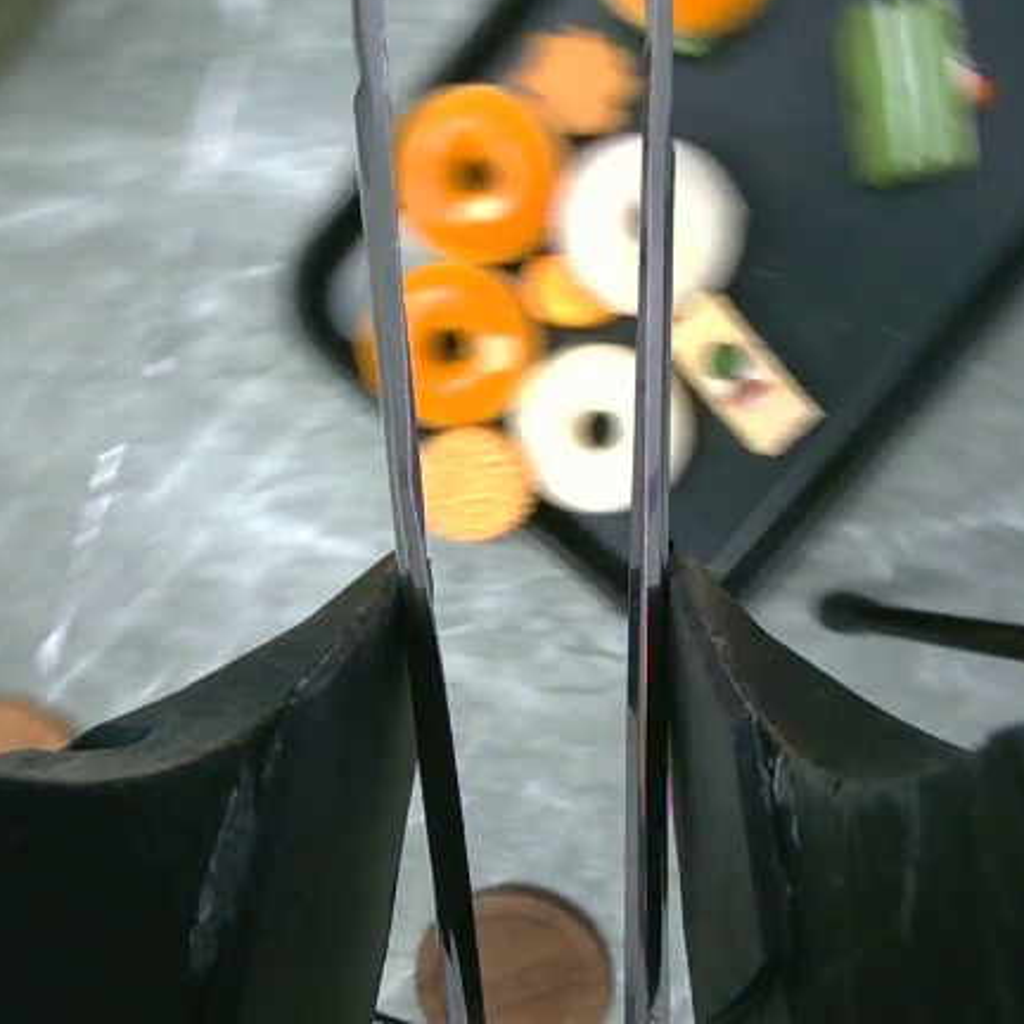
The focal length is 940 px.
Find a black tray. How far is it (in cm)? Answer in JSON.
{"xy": [868, 288], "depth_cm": 39.5}
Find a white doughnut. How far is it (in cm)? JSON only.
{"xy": [577, 389], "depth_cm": 37.6}
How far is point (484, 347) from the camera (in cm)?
37.0
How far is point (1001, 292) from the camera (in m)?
0.373
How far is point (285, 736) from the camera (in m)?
0.076
